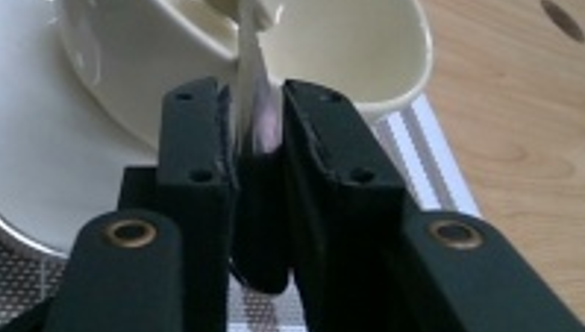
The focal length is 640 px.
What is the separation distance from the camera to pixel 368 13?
0.224 meters

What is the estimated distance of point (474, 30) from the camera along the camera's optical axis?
1.401 ft

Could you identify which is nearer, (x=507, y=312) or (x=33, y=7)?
(x=507, y=312)

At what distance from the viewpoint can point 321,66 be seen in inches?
8.95

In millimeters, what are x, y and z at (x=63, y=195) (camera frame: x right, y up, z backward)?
(-65, -9, -175)

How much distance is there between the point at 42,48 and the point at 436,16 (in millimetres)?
273

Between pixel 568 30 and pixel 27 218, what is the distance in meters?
0.494

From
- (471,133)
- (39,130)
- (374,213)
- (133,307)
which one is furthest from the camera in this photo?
(471,133)

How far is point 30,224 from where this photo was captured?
0.164 m

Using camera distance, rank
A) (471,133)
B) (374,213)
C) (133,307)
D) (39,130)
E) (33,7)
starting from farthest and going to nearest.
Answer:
(471,133) → (33,7) → (39,130) → (374,213) → (133,307)

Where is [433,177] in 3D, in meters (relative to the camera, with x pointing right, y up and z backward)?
(0.061, -0.004, -0.297)

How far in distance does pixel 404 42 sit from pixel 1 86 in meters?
0.127

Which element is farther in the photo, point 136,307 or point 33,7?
point 33,7

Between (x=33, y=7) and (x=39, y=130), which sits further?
(x=33, y=7)

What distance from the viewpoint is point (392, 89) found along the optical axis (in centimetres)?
19.1

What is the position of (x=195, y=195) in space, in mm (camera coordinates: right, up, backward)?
(-12, -3, -76)

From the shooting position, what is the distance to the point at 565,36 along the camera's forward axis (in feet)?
1.732

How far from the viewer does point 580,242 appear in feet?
1.133

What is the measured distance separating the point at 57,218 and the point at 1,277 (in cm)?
2.3

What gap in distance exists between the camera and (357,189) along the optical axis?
0.256ft

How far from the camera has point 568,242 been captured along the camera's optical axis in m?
0.339

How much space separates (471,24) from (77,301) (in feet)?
1.339

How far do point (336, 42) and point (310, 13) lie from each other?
0.054 ft
